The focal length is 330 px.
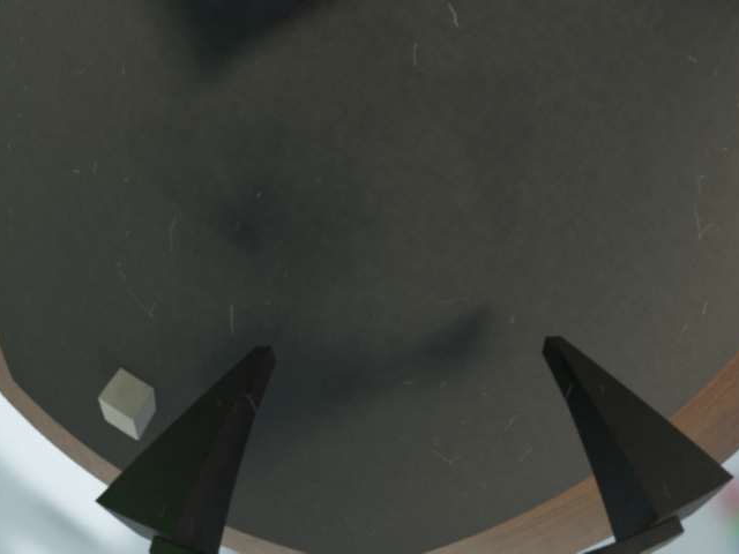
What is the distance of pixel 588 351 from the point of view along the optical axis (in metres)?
0.167

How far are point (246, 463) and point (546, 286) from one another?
0.941ft

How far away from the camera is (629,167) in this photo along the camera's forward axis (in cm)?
11.5

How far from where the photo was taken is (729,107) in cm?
8.4

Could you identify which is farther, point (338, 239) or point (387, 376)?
point (387, 376)

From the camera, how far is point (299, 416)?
0.213 meters

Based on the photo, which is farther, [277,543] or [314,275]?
[277,543]

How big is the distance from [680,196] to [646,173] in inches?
1.24

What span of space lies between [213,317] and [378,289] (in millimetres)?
99

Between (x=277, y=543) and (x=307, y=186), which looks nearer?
(x=307, y=186)

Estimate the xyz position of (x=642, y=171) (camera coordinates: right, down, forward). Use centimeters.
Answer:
(12.9, -5.2, 11.4)

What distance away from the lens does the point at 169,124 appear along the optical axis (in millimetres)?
127

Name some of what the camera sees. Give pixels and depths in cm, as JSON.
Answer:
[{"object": "cube", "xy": [128, 403], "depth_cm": 19.9}]

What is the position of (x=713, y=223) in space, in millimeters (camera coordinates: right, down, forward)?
(201, -33, 117)

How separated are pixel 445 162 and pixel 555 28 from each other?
0.078 meters

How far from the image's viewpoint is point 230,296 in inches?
6.64

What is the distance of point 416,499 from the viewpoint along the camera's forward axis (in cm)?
27.0

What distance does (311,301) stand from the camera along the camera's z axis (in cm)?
16.5
